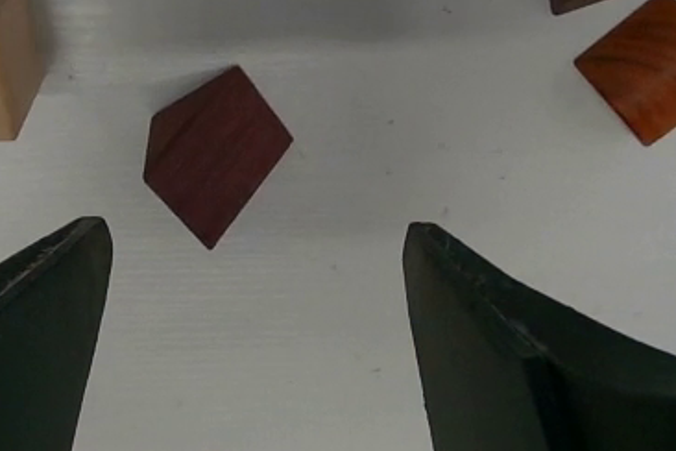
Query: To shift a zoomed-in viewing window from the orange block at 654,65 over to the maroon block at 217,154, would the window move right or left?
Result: Left.
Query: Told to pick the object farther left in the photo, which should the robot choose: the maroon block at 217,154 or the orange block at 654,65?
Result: The maroon block.
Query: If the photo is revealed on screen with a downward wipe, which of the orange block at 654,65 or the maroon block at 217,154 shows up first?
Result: The orange block.
